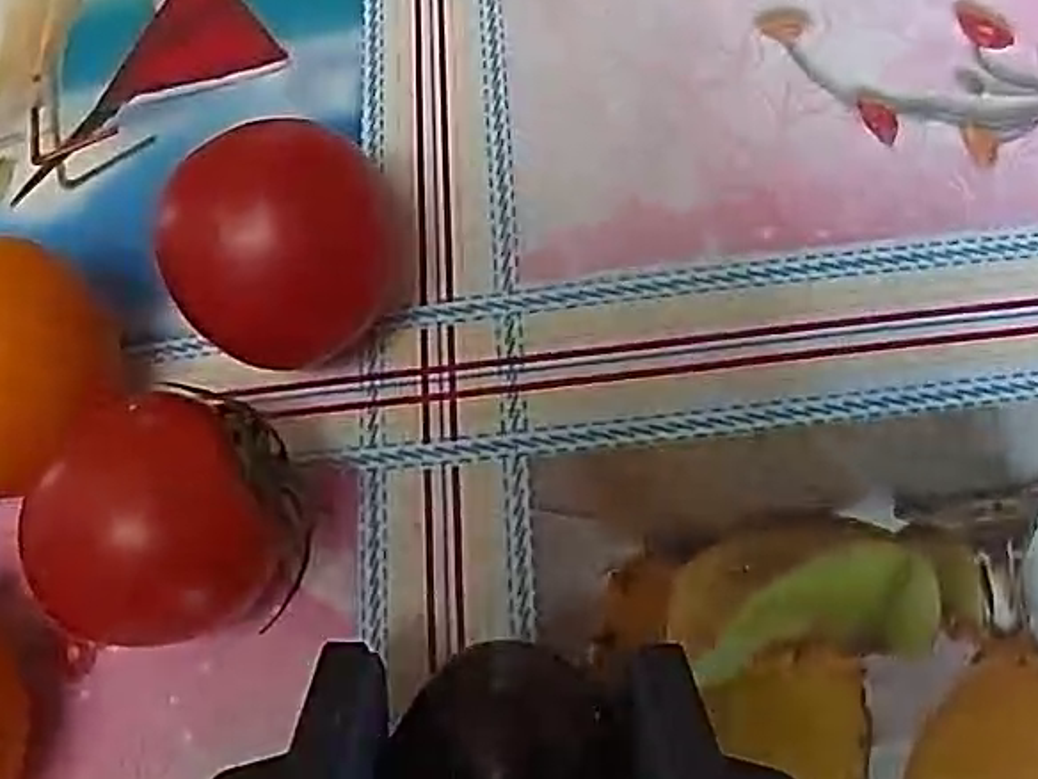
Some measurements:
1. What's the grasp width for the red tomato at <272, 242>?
3.1 centimetres
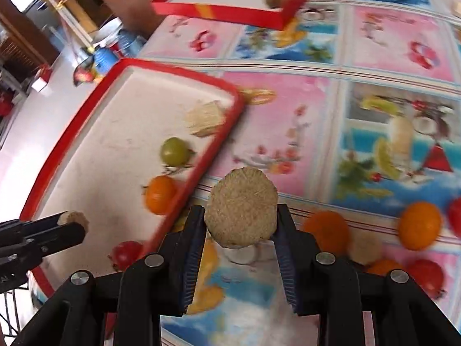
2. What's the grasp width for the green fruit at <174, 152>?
2.9 centimetres
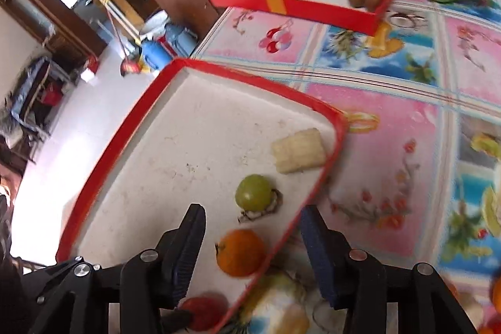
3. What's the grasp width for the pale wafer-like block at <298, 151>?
3.5 centimetres
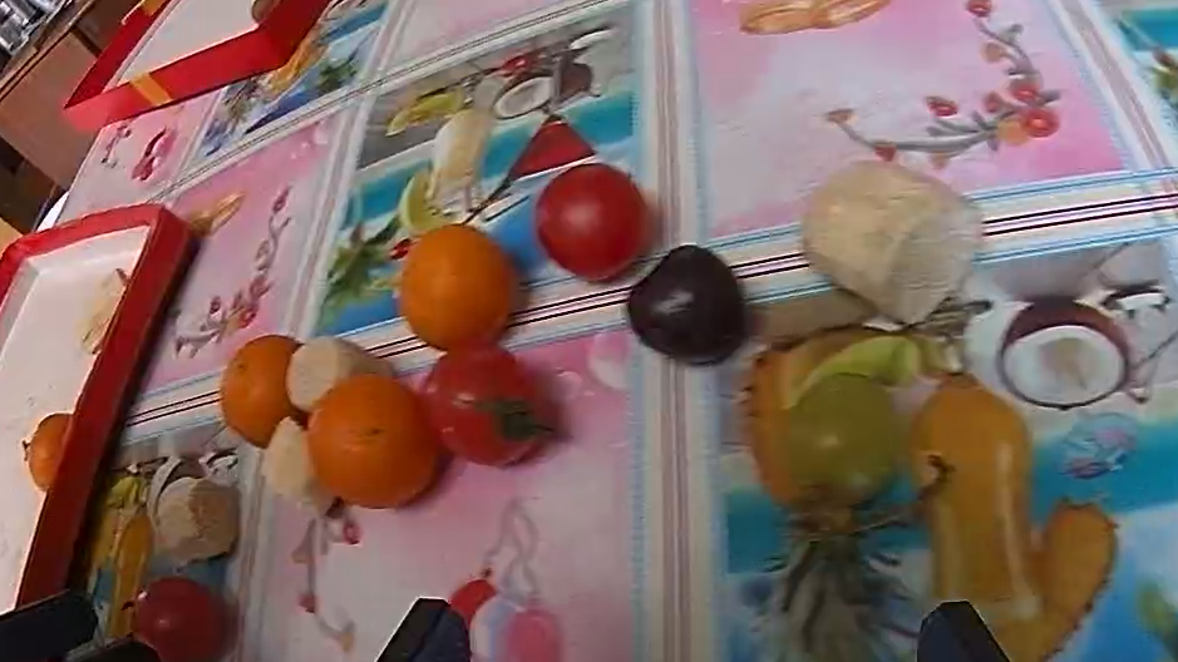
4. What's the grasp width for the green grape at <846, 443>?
2.5 centimetres
